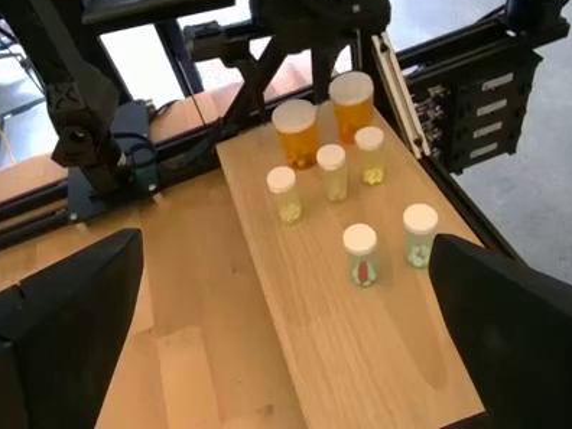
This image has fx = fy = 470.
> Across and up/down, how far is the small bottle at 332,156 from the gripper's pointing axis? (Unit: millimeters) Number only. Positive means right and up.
[71, -80]
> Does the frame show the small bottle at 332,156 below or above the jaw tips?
above
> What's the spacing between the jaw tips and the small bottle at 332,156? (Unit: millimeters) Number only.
341
